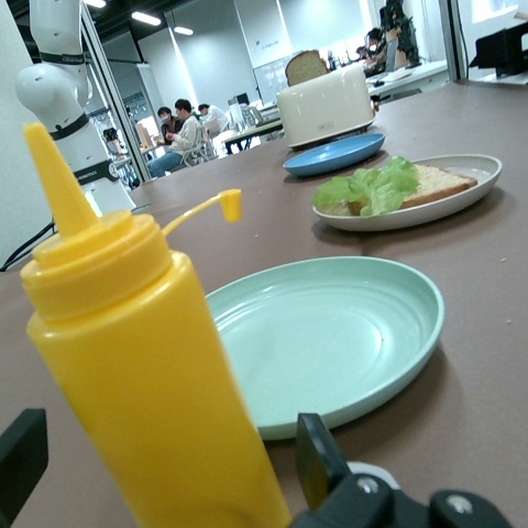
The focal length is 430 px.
Say how the jaws should travel, in their own frame, to arrive at the bread slice at (439, 184). [centimeters]
right 26.5 centimetres; up 11.3 centimetres; forward 30.1 centimetres
Say how the jaws should travel, in their own frame, to arrive at the yellow squeeze bottle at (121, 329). [centimeters]
left 0.8 centimetres; up 5.3 centimetres; back 6.3 centimetres
gripper axis vs the mint-green plate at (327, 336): inside 5 centimetres?
no
Approach-axis distance from fingertips to the mint-green plate, please. [centimeters]
12.9 centimetres
